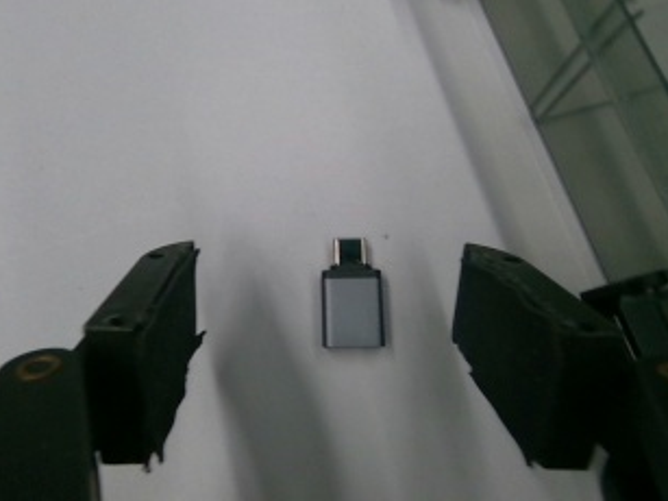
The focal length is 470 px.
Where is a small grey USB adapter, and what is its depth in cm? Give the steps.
Location: (353, 279)
Endpoints: (353, 240), (353, 347)
Apparent size = 347 − 240 = 107 px
Real size ≈ 2.6 cm
Depth = focal length × real size ÷ apparent size = 470 × 2.6 ÷ 107 = 11.4 cm
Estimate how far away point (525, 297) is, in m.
0.071
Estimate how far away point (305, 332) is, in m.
0.117
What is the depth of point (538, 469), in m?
0.106
